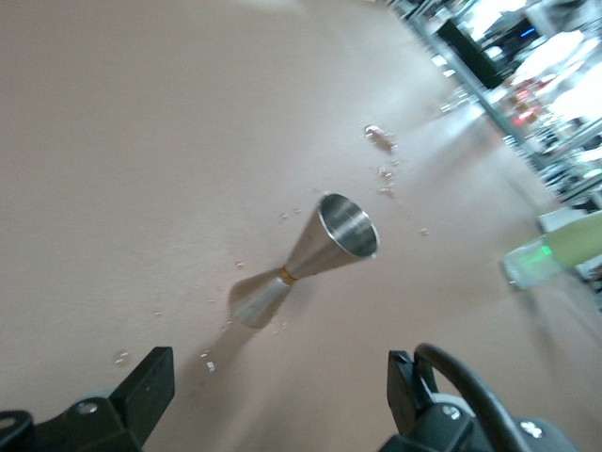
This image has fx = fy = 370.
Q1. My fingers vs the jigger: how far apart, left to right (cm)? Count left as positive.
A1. -1.5

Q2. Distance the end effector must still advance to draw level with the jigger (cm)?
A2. 6.5

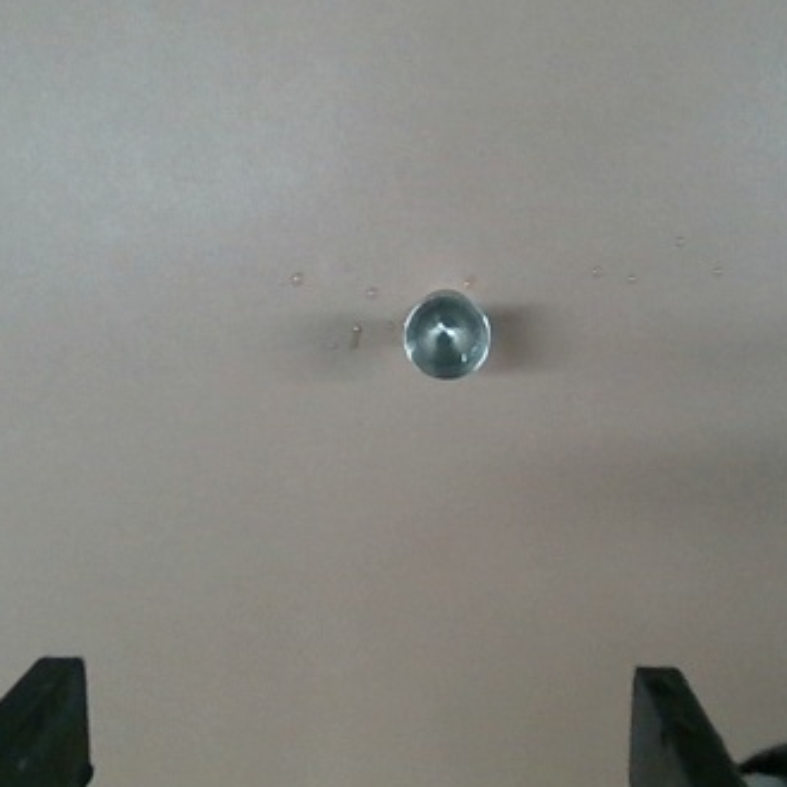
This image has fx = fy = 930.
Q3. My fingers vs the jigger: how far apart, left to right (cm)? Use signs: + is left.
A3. -2.6

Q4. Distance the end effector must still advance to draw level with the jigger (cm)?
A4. 36.0

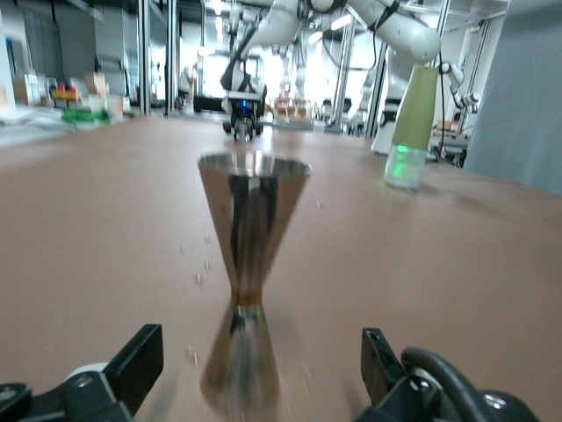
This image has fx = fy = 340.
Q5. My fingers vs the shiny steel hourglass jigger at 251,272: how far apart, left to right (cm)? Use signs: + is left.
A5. 0.3

